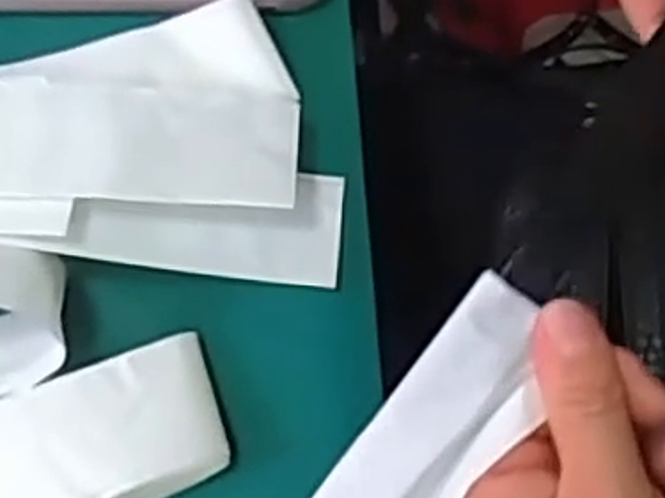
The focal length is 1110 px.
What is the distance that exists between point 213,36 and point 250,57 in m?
0.016

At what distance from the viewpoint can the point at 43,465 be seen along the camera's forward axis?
0.364 m

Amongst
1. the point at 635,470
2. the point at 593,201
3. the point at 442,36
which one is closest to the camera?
the point at 635,470

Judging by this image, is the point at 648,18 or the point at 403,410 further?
the point at 648,18

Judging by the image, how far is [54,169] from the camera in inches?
15.00

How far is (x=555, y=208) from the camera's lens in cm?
49.7

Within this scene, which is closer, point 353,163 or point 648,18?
point 648,18

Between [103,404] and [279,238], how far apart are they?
0.271 ft

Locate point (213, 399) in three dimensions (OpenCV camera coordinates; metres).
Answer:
(-0.040, 0.050, 0.375)

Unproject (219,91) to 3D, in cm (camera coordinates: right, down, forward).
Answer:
(-4.1, -5.7, 40.5)

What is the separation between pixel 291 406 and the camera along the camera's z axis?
37.8cm

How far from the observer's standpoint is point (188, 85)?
0.407 meters

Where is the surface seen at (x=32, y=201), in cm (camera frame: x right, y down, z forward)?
(-10.1, -1.6, 38.0)

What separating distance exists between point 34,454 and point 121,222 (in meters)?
0.083

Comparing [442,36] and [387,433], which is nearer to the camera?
[387,433]

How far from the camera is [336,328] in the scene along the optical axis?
387 mm

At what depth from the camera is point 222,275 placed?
1.272 feet

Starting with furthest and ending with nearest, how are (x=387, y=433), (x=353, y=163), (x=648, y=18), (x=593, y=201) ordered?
(x=593, y=201) → (x=353, y=163) → (x=648, y=18) → (x=387, y=433)

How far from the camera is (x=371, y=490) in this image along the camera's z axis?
11.79 inches

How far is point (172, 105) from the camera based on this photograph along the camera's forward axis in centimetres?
39.7

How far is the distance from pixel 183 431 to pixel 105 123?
11.0 centimetres

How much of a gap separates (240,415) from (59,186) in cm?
9.8

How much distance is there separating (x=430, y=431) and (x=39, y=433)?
143mm
